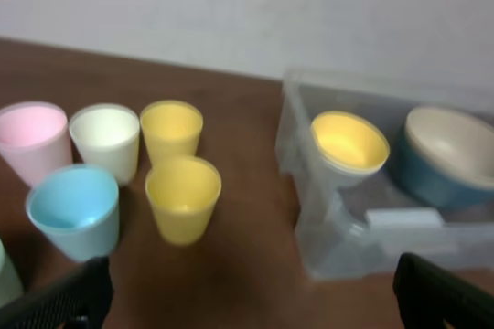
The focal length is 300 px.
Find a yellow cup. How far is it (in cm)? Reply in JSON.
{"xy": [183, 179], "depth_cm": 34.3}
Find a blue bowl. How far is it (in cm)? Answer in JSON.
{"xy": [445, 193], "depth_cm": 41.2}
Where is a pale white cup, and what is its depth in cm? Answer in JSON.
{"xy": [105, 122], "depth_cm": 37.7}
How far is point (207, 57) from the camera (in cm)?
61.0
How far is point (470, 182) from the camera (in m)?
0.384
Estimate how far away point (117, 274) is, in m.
0.315
